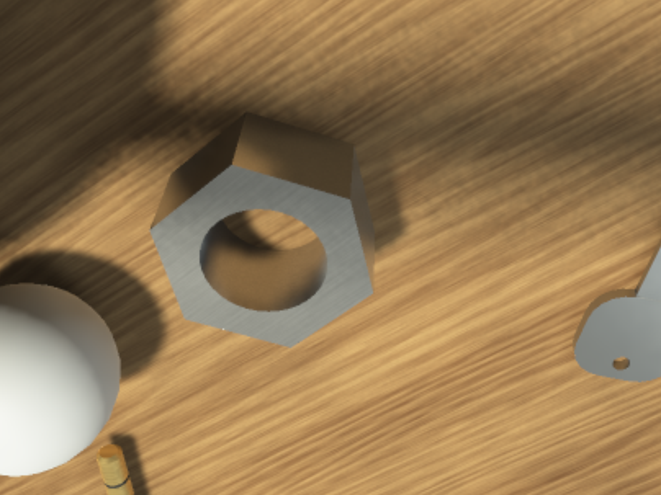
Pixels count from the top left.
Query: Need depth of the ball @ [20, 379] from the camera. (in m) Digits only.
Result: 0.180
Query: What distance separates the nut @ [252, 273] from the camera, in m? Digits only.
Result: 0.193
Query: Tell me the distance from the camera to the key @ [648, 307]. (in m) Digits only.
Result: 0.201
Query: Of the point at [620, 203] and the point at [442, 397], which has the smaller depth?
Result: point at [620, 203]
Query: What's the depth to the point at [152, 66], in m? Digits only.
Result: 0.176
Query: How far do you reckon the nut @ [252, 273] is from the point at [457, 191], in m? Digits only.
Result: 0.046
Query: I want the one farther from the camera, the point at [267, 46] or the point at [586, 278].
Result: point at [586, 278]
